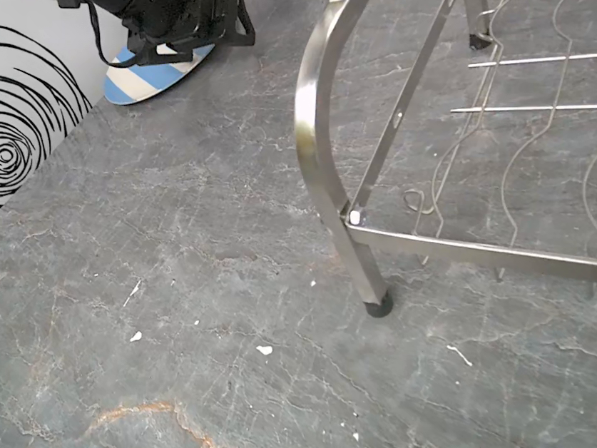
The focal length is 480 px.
Out of the dish rack at x=320, y=119 and the surface at x=402, y=282, the one further from the camera is the surface at x=402, y=282.
Measured from the camera, the surface at x=428, y=282 is 30 cm away.
The estimated distance from the surface at x=212, y=60 to the dish rack at x=320, y=119 is 40 cm.
The camera's distance to the surface at x=212, y=60 comes out to 57 cm.
The 3D distance between the surface at x=402, y=282 and the surface at x=253, y=308 comes to 10 cm.
The vector from the surface at x=575, y=180 to the surface at x=475, y=235 has a length of 6 cm.
From the lens, the surface at x=257, y=179 is about 42 cm away.
Seen from the camera, the surface at x=253, y=308 lies at a depth of 34 cm.
